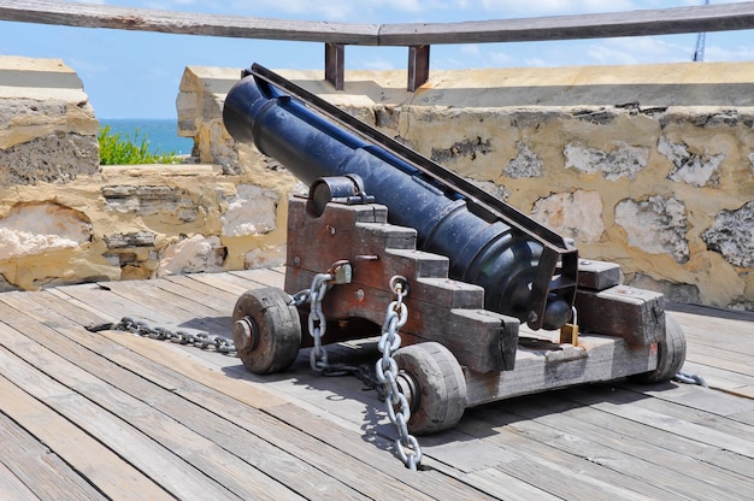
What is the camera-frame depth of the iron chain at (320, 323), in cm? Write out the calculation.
Edges: (320, 273), (317, 372)
True span parallel to the image plane ≈ 35.1 cm
Apparent span = √((320 − 317)² + (372 − 273)²) = 99 px
Focal length ≈ 960 px
Depth = focal length × true span ÷ apparent span = 960 × 35.1 ÷ 99 = 340.4 cm
